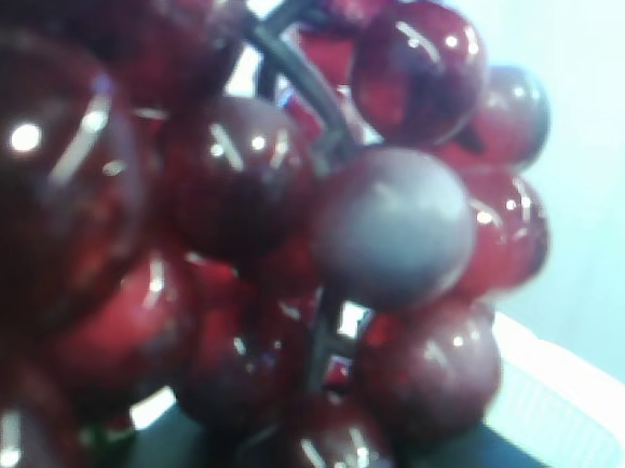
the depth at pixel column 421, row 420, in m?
Approximately 0.073 meters.

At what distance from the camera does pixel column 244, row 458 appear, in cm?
Approximately 7.1 centimeters.

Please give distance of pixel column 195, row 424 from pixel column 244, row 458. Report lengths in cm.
Approximately 1.0 centimeters.

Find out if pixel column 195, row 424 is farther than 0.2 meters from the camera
No.

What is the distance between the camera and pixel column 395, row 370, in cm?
Approximately 7.5 centimeters.

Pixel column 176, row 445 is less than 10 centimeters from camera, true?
Yes.

